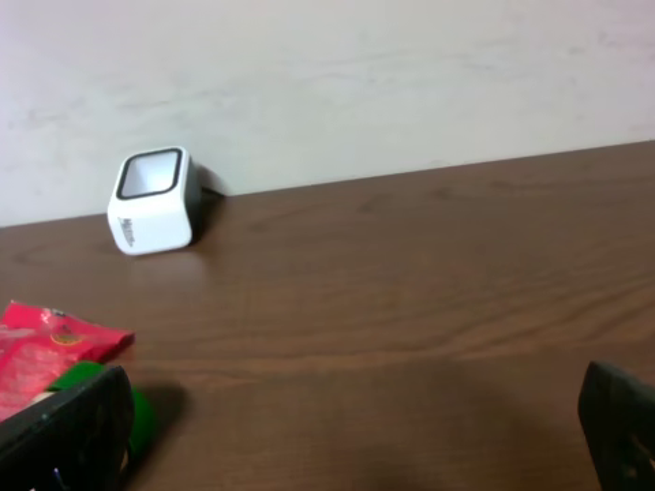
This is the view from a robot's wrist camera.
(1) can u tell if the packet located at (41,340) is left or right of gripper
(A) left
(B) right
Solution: (A)
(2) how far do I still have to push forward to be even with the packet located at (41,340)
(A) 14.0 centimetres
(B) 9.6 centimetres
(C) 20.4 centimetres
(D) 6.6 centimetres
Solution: (C)
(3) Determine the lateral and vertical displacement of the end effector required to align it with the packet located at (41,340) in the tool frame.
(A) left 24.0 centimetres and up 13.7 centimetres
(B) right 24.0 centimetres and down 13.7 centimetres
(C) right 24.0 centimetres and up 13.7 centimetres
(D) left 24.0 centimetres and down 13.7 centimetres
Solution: (D)
